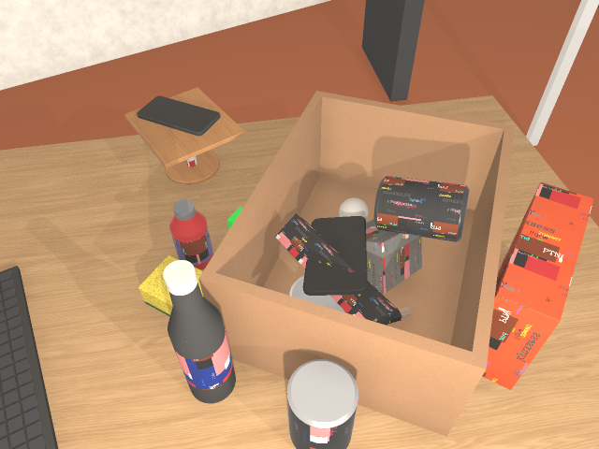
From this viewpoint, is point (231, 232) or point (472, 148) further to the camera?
point (472, 148)

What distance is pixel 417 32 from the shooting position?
83.18 inches

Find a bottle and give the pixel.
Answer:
(198, 336)

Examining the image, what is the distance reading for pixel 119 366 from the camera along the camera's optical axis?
2.090ft

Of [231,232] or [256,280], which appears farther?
[256,280]

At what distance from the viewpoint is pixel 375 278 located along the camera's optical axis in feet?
2.08

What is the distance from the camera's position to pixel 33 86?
2508 millimetres

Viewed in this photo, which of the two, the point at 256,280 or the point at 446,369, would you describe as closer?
the point at 446,369

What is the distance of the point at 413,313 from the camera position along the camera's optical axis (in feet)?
2.26

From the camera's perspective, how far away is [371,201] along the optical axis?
844 millimetres

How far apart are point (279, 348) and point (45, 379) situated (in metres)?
0.32

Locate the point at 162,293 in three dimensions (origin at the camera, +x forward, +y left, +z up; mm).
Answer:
(668, 192, -97)

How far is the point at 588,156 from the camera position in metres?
2.05

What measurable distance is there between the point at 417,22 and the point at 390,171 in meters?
1.51

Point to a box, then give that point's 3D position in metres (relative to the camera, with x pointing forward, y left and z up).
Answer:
(534,281), at (0.532, -0.253, -0.061)

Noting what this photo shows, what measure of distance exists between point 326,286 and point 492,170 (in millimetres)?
324

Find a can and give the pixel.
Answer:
(421,208)

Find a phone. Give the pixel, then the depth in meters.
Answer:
[179, 115], 0.843 meters

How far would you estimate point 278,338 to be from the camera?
1.821 ft

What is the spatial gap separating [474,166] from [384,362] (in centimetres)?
39.1

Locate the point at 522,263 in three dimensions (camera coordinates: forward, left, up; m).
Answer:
(0.549, -0.247, -0.043)
